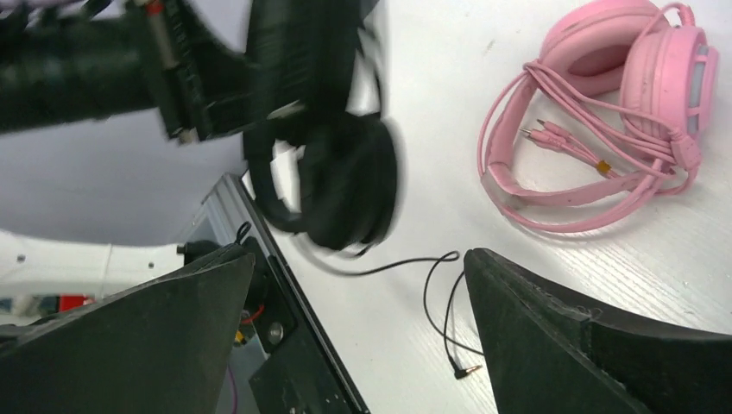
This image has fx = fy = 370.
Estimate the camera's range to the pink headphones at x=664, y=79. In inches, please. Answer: 10.6 inches
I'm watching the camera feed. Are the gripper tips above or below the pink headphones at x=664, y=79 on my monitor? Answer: below
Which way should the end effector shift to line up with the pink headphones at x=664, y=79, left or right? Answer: right
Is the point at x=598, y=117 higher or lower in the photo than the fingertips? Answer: higher
